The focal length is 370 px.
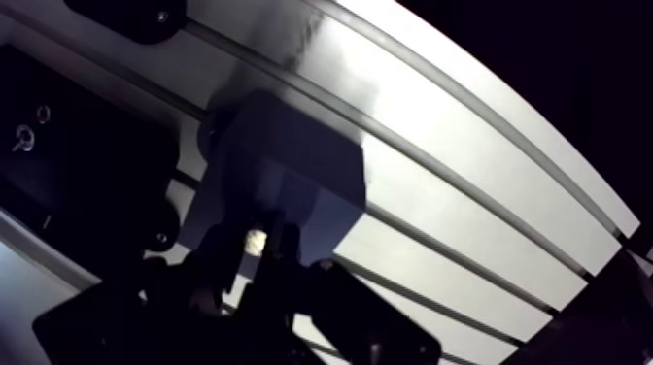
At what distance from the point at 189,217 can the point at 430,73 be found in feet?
0.542

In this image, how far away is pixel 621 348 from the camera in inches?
50.77

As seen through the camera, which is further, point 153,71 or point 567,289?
point 567,289

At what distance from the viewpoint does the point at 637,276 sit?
1.320 meters

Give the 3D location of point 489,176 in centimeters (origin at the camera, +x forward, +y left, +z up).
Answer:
(24.2, -11.6, 1.1)

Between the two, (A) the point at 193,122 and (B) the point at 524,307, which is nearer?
(A) the point at 193,122

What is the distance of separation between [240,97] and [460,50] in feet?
0.459

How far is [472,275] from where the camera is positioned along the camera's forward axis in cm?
28.3

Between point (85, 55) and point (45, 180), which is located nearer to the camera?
point (85, 55)

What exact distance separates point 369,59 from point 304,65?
39 millimetres

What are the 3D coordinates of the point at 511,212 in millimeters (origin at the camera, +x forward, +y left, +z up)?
(254, -142, -15)

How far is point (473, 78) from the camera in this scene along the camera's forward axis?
0.212m

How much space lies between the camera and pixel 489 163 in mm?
238

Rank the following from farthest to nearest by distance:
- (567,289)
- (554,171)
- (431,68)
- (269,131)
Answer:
1. (567,289)
2. (554,171)
3. (431,68)
4. (269,131)

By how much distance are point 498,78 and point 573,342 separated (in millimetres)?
2223

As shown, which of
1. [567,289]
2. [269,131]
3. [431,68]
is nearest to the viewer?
[269,131]

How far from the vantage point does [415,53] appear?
21.2 cm

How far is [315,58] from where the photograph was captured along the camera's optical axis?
8.37 inches

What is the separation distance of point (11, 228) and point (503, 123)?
1.520 ft

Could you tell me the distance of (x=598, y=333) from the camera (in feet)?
5.099

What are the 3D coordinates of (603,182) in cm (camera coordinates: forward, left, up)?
(23.9, -22.8, 0.8)

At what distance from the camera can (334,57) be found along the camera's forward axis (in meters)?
0.212

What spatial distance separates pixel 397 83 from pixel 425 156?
0.055 meters
